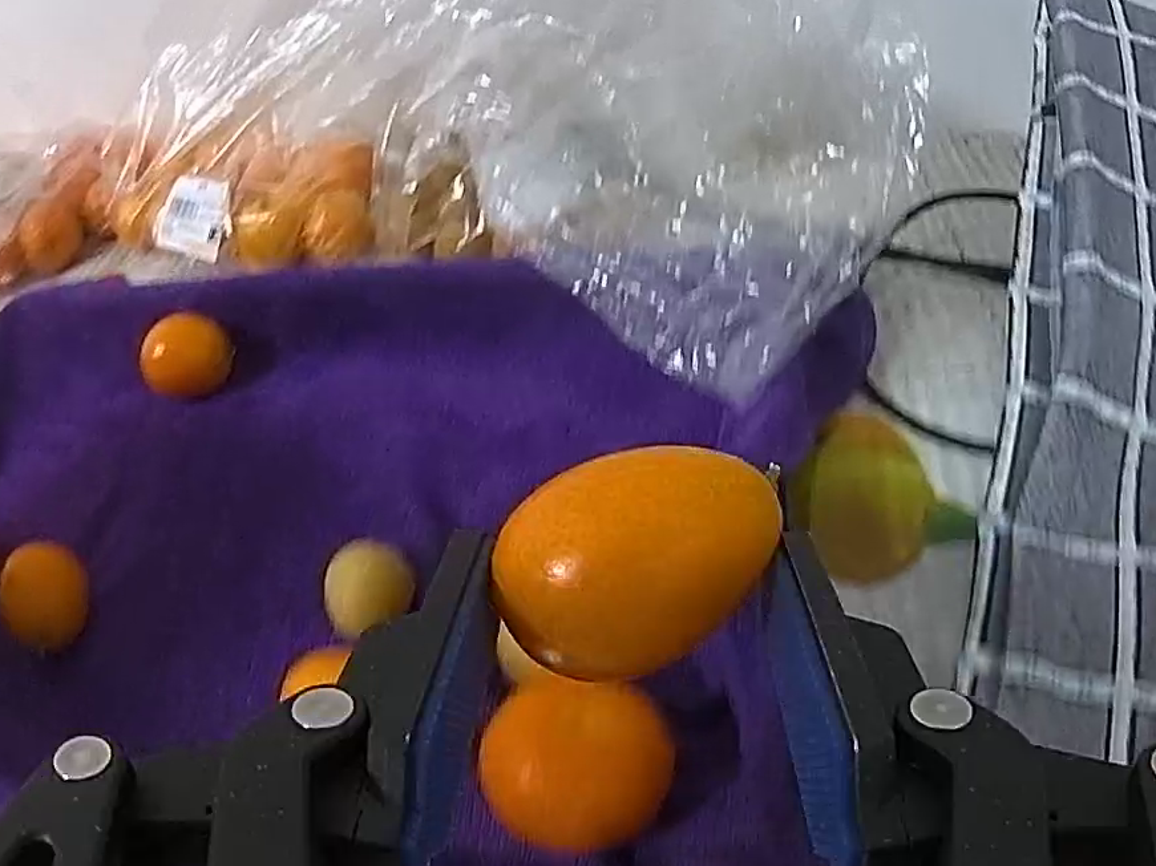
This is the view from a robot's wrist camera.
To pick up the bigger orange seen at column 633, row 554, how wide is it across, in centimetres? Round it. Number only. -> 3
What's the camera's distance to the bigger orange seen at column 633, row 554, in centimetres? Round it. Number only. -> 10
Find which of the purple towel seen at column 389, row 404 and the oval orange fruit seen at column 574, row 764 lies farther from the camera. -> purple towel
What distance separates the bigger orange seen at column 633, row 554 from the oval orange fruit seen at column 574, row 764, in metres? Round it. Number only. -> 0.07
